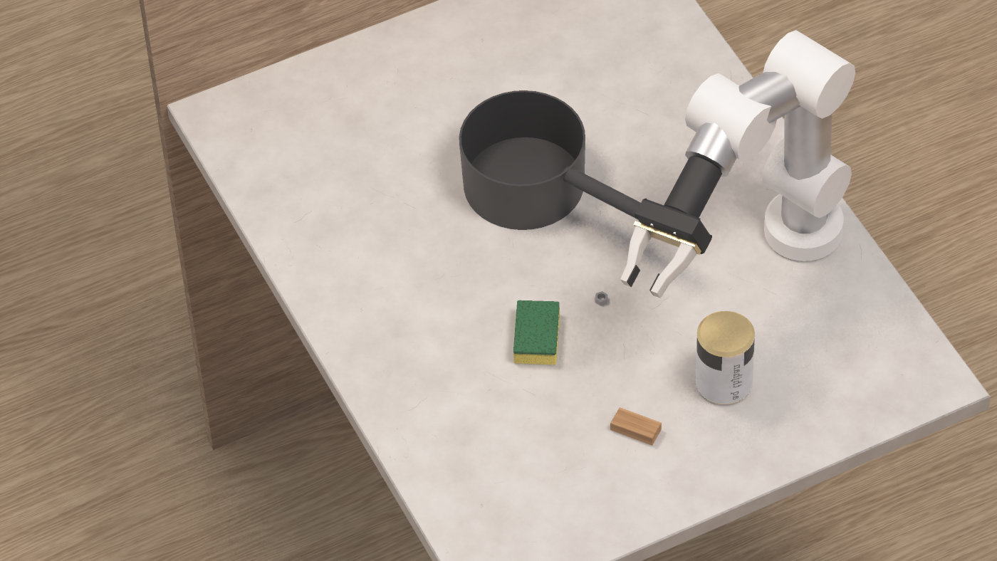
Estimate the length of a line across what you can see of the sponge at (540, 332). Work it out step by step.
Physical size ≈ 5.6 cm
Edges: (514, 331), (557, 333)
Size in pixels = √((557 − 514)² + (333 − 331)²) = 43 px
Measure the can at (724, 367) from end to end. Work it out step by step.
Physical size ≈ 12.4 cm
Edges: (724, 404), (726, 311)
Size in pixels = √((726 − 724)² + (404 − 311)²) = 93 px
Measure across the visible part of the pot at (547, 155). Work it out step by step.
Physical size ≈ 18.2 cm
Edges: (541, 93), (554, 222)
Size in pixels = √((554 − 541)² + (222 − 93)²) = 130 px
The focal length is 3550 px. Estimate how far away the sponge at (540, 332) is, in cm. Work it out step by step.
Distance = focal length × physical size / size in pixels = 3550 × 5.6 / 43 = 462.3 cm
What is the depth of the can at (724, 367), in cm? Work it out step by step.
Distance = focal length × physical size / size in pixels = 3550 × 12.4 / 93 = 473.3 cm
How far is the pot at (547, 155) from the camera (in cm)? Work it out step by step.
Distance = focal length × physical size / size in pixels = 3550 × 18.2 / 130 = 497.0 cm
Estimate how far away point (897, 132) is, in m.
5.956
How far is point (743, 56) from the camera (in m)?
6.072
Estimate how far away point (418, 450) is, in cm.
457.0
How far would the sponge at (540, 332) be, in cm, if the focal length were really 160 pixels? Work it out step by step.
Distance = focal length × physical size / size in pixels = 160 × 5.6 / 43 = 20.8 cm
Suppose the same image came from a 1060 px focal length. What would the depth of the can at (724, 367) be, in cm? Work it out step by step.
Distance = focal length × physical size / size in pixels = 1060 × 12.4 / 93 = 141.3 cm
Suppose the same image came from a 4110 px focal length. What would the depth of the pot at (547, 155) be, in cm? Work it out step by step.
Distance = focal length × physical size / size in pixels = 4110 × 18.2 / 130 = 575.4 cm
